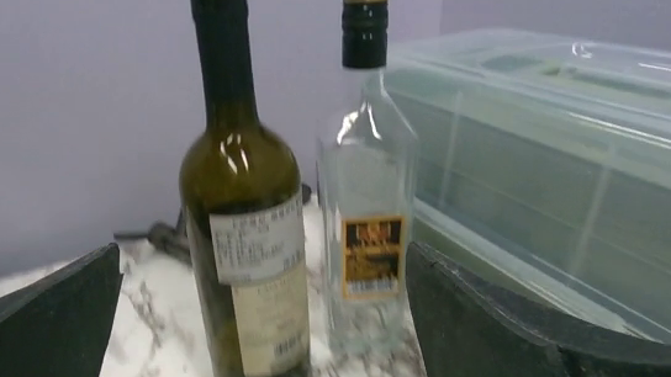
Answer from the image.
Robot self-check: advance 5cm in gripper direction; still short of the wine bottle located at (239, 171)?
Yes.
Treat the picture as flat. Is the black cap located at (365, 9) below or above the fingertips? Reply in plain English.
The black cap located at (365, 9) appears above the fingertips in the picture.
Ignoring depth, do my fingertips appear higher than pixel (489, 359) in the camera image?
Yes.
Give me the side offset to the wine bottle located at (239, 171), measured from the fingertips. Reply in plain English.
Taken left-right from the claw, the wine bottle located at (239, 171) is located 1.5cm left.
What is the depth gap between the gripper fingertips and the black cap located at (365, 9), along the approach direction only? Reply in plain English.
Measured along the approach axis, the fingertips are short of the black cap located at (365, 9) by 18.9cm.
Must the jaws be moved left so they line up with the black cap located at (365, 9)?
No.
